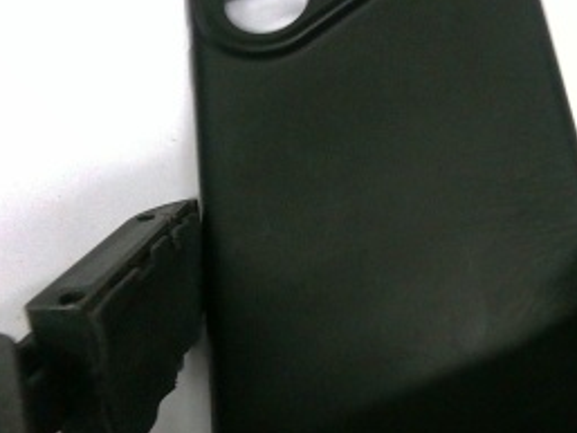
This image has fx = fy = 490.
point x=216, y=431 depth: 8.5 cm
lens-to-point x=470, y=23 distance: 9.3 cm
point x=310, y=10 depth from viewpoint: 9.8 cm
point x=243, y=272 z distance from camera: 8.8 cm
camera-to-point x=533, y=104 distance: 8.7 cm
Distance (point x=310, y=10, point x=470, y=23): 3.2 cm
